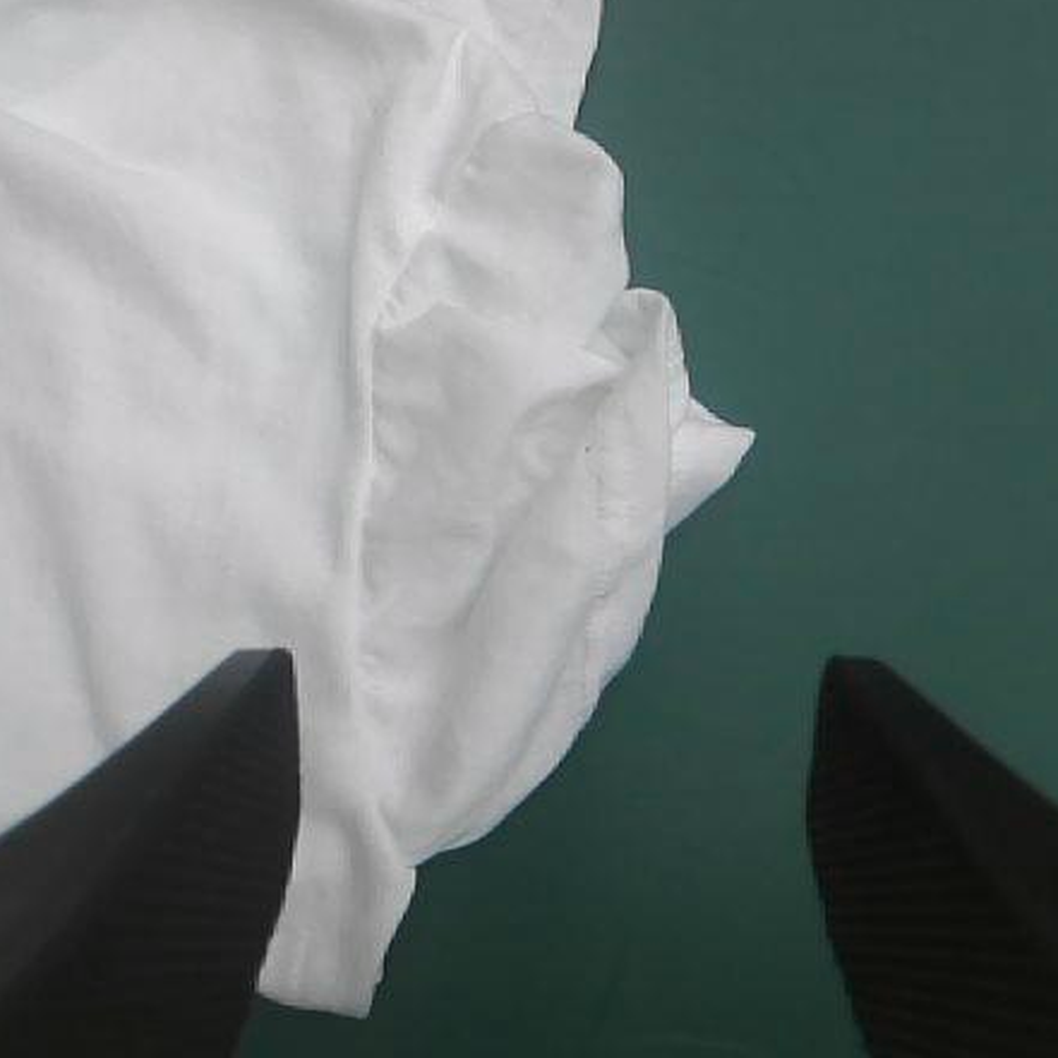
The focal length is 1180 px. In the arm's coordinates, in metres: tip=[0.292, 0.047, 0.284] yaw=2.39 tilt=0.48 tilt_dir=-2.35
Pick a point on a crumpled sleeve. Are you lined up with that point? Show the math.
Crumpled sleeve: pixel (548, 435)
Where the gripper would land: (537, 633)
Offset right in the image ≈ 0.002 m
Offset up in the image ≈ 0.051 m
Image right, in the arm's axes = (cos(yaw), sin(yaw)) = (cos(2.39), sin(2.39)) = (-0.731, 0.683)
Image up, in the arm's axes = (-sin(yaw), cos(yaw)) = (-0.683, -0.731)
Move = offset right × image right + offset up × image up = 0.002 × (-0.731, 0.683) + 0.051 × (-0.683, -0.731) = (-0.036, -0.036) m
Goal = tip + move = (0.292, 0.047) + (-0.036, -0.036) = (0.256, 0.011) m
Distance to move = √((-0.036)² + (-0.036)²) = 0.051 m
Lined up (within 0.02 m)? 0.051 ≥ 0.02, so no
